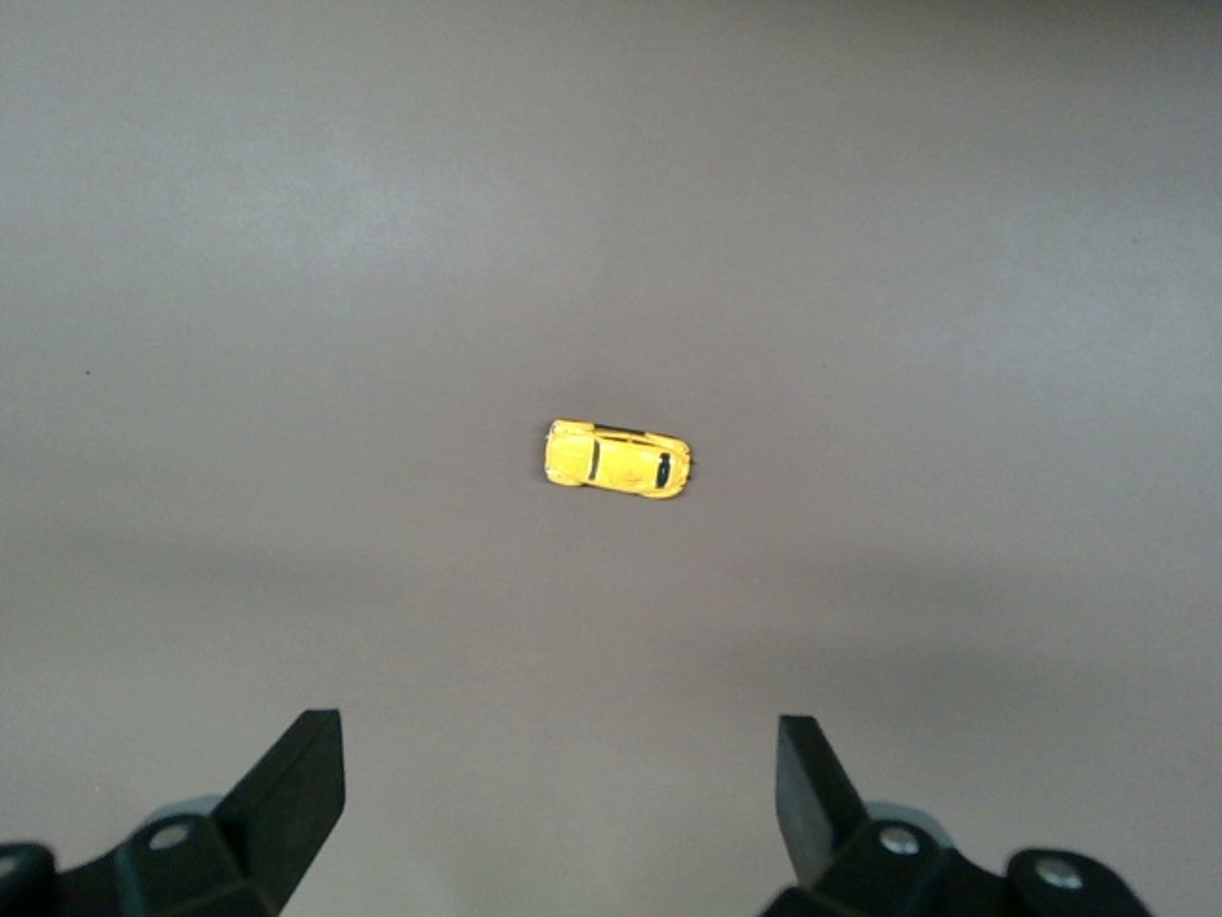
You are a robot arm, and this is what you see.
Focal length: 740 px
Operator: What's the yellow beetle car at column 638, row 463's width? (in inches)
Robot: 1.8 inches
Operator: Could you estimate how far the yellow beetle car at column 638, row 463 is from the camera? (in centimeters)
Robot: 52.2 centimeters
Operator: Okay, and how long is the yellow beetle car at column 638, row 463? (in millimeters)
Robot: 105 millimeters
